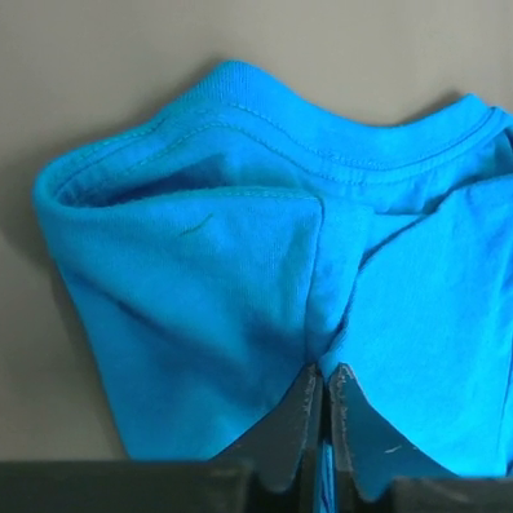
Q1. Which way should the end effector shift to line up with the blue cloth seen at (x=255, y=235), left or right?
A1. Should be left.

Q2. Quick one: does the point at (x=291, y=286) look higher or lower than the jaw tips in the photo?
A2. In the photo, the point at (x=291, y=286) appears higher than the jaw tips.

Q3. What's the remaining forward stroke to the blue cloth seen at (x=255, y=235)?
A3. Something like 1.4 centimetres.

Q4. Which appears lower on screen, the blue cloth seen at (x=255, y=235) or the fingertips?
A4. In the photo, the fingertips appear lower than the blue cloth seen at (x=255, y=235).

